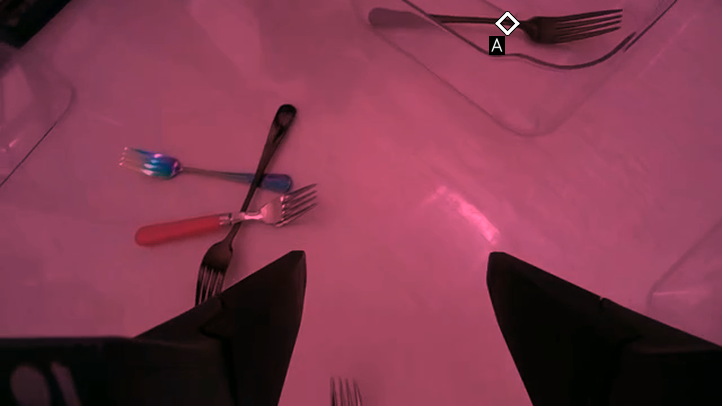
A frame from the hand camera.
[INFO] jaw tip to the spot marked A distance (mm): 300
